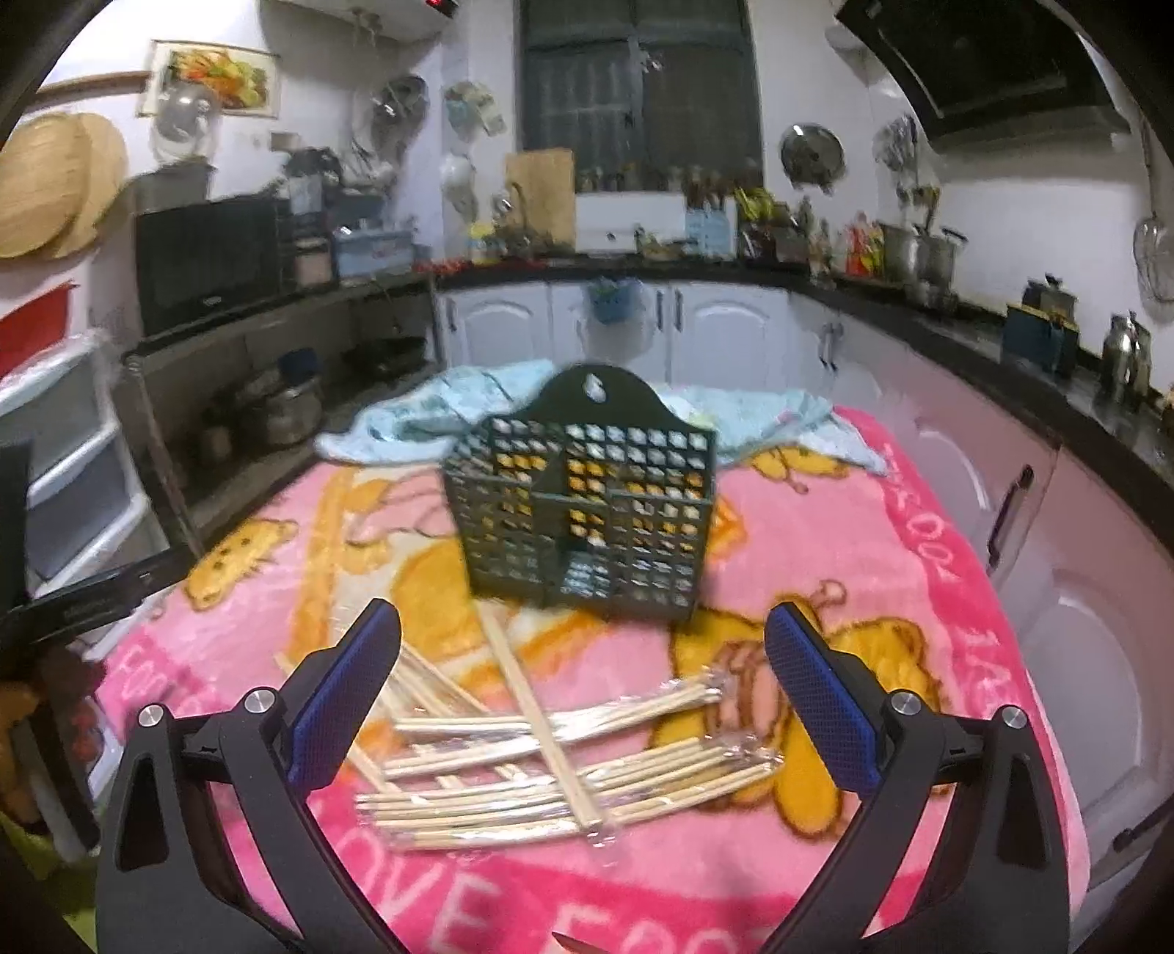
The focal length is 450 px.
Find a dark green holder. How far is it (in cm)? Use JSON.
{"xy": [613, 498], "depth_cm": 26.1}
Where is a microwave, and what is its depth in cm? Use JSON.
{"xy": [246, 266], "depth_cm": 69.2}
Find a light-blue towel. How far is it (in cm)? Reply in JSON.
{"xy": [413, 428], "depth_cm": 58.8}
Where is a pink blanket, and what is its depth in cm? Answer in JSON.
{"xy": [890, 584], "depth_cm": 30.7}
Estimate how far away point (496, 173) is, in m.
1.720
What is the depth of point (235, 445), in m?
0.919
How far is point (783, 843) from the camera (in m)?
0.156
